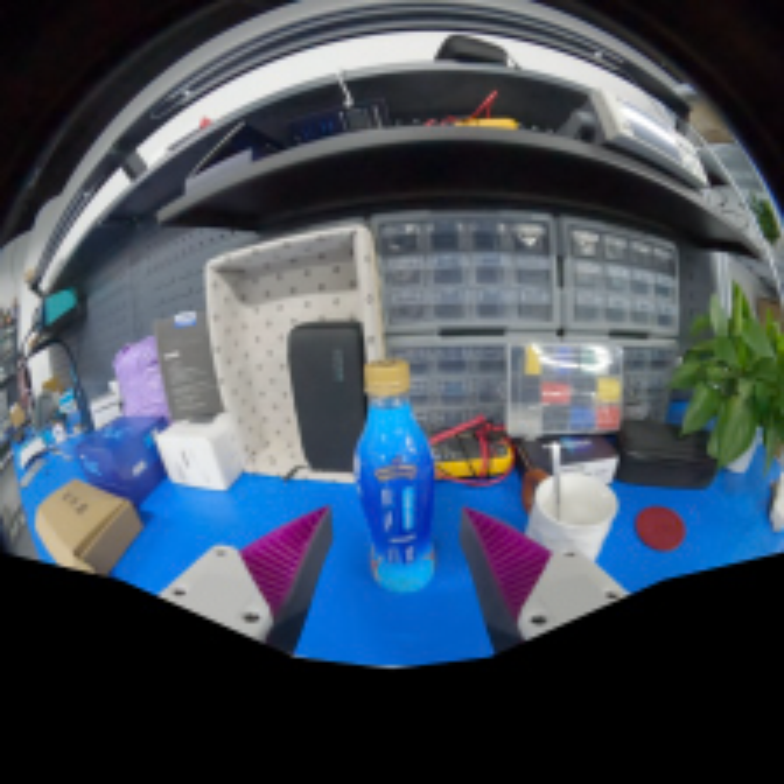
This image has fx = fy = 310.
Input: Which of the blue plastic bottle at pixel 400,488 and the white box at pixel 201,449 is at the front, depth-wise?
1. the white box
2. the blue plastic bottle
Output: 2. the blue plastic bottle
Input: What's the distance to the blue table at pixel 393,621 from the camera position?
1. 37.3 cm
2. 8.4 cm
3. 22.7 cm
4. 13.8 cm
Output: 3. 22.7 cm
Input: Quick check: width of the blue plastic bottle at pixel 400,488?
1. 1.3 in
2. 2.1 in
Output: 2. 2.1 in
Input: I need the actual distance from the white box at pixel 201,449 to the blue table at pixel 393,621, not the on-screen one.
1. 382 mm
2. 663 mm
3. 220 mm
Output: 1. 382 mm
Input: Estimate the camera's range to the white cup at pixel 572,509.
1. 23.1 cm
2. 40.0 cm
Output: 1. 23.1 cm
